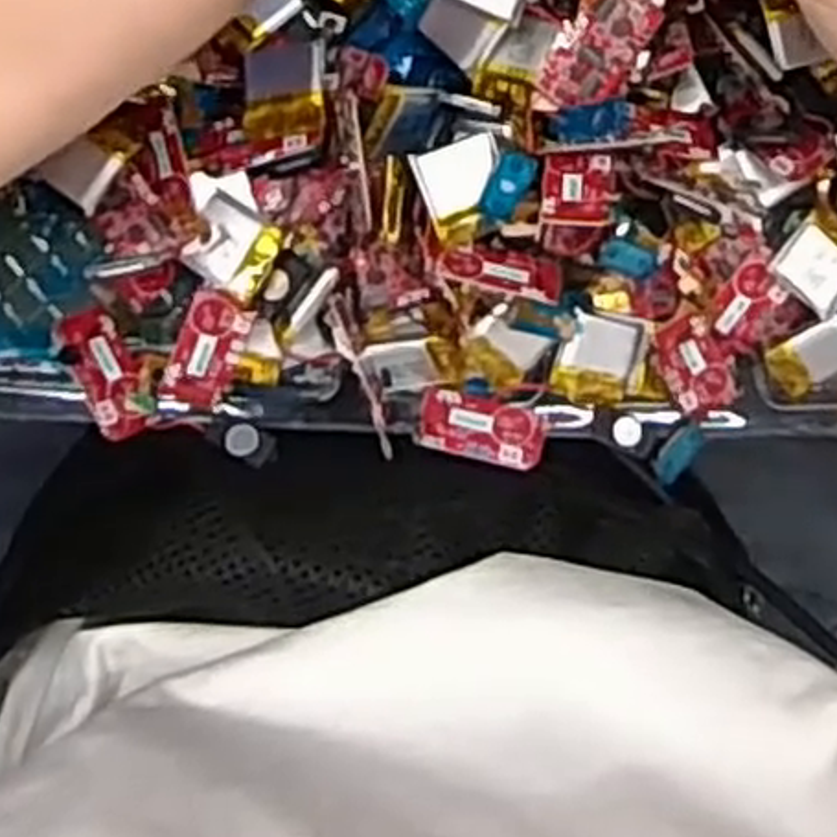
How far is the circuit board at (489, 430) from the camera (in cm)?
30.6
